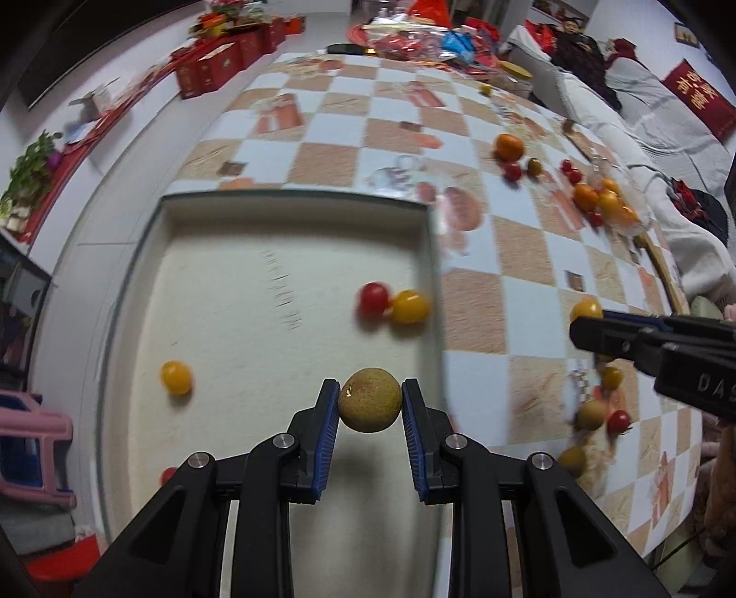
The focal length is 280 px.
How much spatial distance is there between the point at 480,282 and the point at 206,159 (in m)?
0.285

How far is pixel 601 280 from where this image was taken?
9.08 inches

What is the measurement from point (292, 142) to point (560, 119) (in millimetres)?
541

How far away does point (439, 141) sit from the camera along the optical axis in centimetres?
27.1

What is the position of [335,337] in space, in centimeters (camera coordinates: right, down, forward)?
(-2.2, 1.5, 17.6)

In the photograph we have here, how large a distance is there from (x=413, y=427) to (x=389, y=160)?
24.7cm

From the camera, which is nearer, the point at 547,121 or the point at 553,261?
the point at 553,261

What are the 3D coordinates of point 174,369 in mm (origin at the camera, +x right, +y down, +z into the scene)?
(-116, 33, 137)

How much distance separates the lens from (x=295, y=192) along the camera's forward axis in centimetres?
17.8

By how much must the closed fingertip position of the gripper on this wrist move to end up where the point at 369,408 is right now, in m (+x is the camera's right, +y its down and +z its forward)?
(0.000, 0.001, -0.027)

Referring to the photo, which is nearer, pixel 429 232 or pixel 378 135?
pixel 429 232

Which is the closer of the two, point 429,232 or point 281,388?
point 281,388

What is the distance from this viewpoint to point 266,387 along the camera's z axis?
0.520 feet

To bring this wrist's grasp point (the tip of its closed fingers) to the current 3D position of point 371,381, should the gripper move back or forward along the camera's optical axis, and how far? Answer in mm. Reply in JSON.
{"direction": "back", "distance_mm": 22}

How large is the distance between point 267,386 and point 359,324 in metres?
0.070

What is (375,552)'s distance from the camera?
13.0cm

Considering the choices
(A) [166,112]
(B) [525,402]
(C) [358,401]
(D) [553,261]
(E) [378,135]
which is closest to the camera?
(C) [358,401]

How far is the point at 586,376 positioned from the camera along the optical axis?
0.190 m

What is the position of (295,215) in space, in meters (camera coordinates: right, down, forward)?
(-0.056, -0.073, 0.195)

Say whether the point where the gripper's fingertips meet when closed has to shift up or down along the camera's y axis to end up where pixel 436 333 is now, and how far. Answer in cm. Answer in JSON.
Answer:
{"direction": "up", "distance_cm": 2.4}

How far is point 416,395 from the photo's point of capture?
4.10 inches

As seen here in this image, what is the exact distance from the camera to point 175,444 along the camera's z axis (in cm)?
13.6

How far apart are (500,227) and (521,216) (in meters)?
0.037

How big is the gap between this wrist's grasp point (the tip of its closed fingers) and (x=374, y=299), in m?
0.059

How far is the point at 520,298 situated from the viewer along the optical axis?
20.8 centimetres

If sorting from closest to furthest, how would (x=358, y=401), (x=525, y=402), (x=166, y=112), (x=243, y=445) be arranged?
(x=358, y=401), (x=243, y=445), (x=525, y=402), (x=166, y=112)

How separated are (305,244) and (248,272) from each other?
4.5 cm
